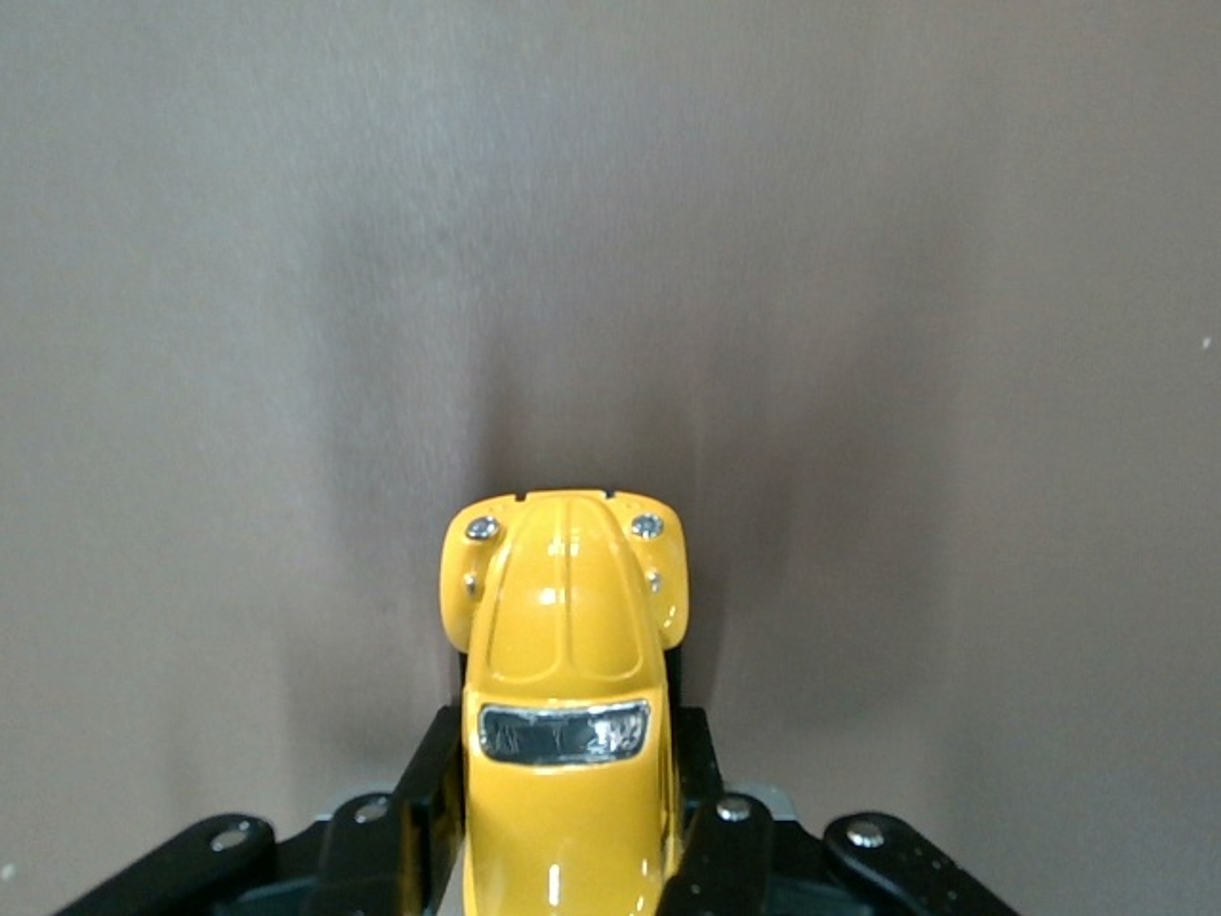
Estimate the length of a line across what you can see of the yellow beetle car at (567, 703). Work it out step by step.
Real size ≈ 3.5 cm
Edge pixels: (464, 703), (668, 703)
Apparent size = 668 - 464 = 204 px
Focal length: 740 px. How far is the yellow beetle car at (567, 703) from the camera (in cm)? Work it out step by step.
Depth = focal length · real size / apparent size = 740 · 3.5 / 204 = 12.7 cm
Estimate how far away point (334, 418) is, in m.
0.15
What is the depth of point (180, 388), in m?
0.14
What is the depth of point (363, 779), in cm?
15.8
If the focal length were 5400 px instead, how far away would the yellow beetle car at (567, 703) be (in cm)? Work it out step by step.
Depth = focal length · real size / apparent size = 5400 · 3.5 / 204 = 92.6 cm
